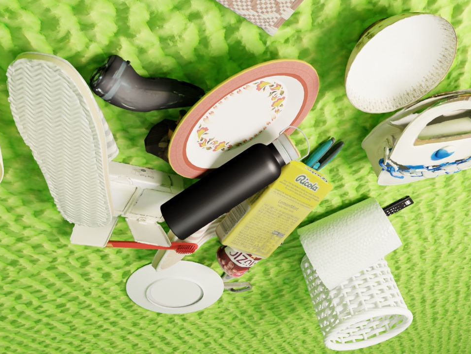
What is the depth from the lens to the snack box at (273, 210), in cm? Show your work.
Opposite edges: (312, 168), (236, 249)
True size across the view ~ 18.3 cm
Size in the image = sqrt((312 - 236)**2 + (249 - 168)**2) = 111 px
Focal length ~ 450 px
Depth = focal length * true size / size in the image = 450 * 18.3 / 111 = 74.2 cm
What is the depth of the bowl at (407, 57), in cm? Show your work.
Opposite edges: (347, 63), (452, 62)
True size across the view ~ 13.6 cm
Size in the image = sqrt((452 - 347)**2 + (63 - 62)**2) = 105 px
Depth = focal length * true size / size in the image = 450 * 13.6 / 105 = 58.3 cm
